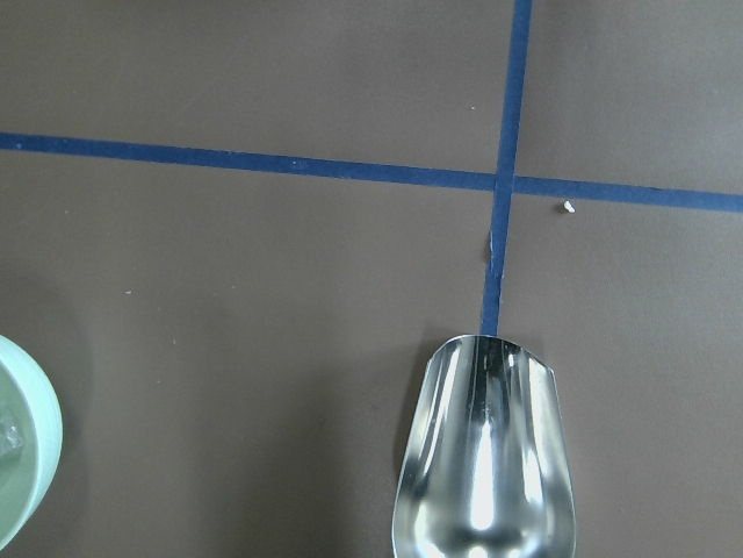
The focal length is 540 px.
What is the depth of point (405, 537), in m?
0.29
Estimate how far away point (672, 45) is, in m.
0.31
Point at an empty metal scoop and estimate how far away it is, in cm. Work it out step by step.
Position in the image: (487, 464)
Edge pixels: (406, 446), (564, 446)
Size in pixels = 564 - 406 = 158 px
Real size: about 9.0 cm
Distance = focal length * real size / size in pixels = 540 * 9.0 / 158 = 30.8 cm
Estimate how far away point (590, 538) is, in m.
0.32
